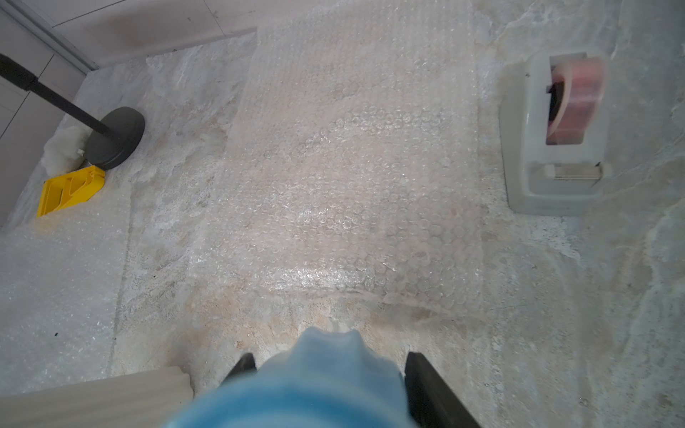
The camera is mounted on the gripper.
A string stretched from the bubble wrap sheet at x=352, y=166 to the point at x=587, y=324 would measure 23 cm.
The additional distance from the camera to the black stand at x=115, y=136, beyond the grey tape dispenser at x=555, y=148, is 22 cm.
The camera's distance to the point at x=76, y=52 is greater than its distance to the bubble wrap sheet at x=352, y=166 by 30 cm.
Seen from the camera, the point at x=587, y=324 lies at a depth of 17 cm.
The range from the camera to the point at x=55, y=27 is 53 cm.
